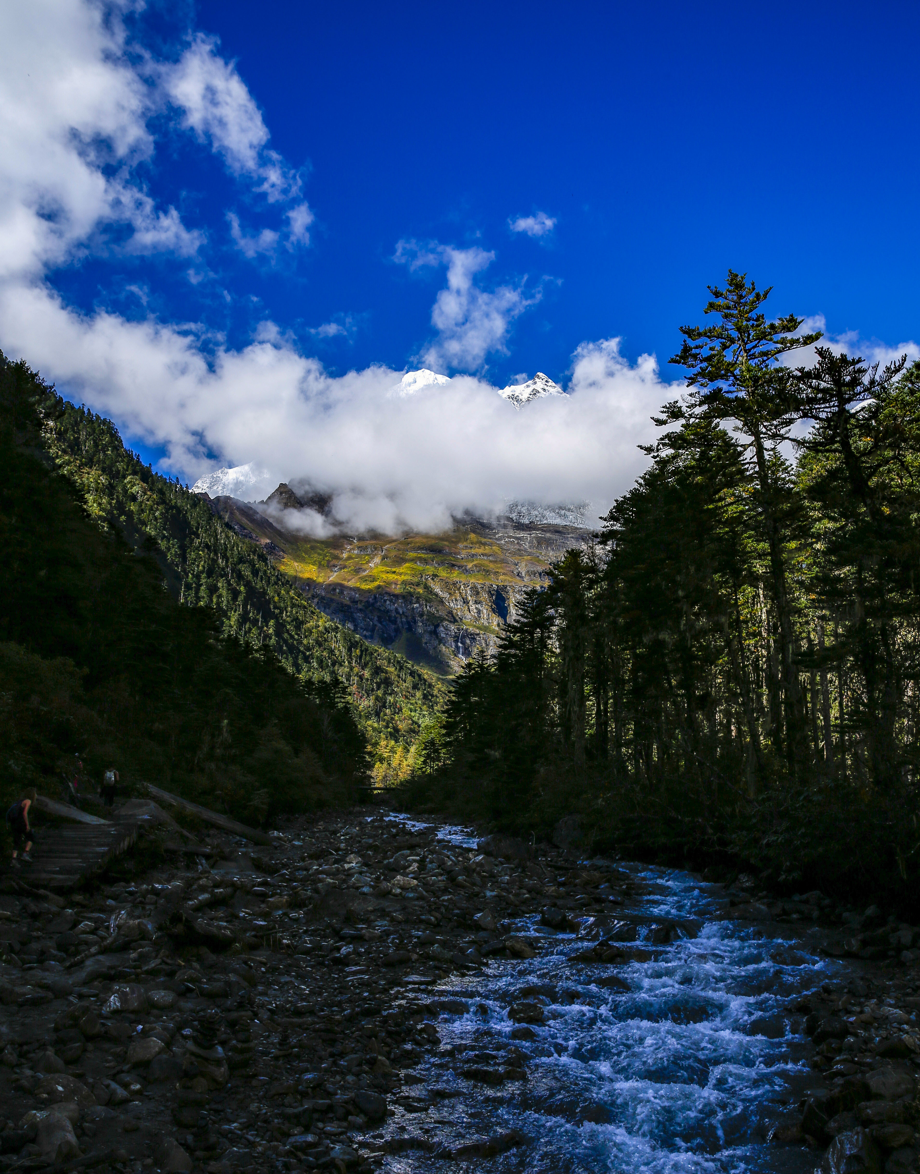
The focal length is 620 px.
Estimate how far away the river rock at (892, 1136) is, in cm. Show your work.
Endpoints: (871, 1136), (913, 1130)
Real span ≈ 39.9 cm
Apparent span = √((913 - 871)² + (1136 - 1130)²) = 42 px
Distance = focal length × real span / apparent span = 620 × 39.9 / 42 = 589.0 cm
